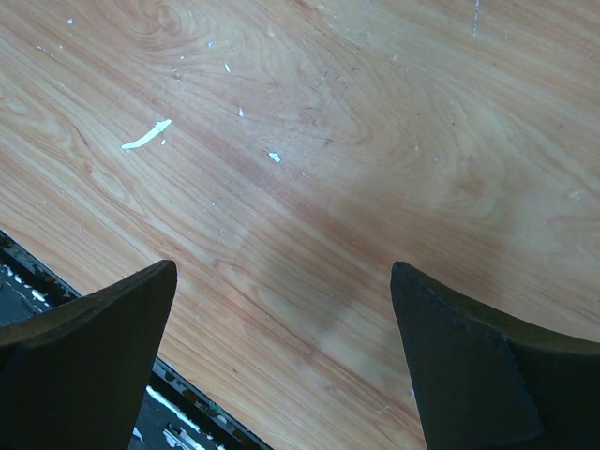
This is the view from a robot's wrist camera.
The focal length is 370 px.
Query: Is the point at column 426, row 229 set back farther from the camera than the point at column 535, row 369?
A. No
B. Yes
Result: B
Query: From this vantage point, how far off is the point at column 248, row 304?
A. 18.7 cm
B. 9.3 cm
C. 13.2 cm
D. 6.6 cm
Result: A
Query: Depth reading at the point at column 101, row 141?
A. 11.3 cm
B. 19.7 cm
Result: B
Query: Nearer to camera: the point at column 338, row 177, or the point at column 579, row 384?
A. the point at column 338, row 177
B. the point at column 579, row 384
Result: B
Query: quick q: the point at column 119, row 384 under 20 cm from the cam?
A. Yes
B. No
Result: A
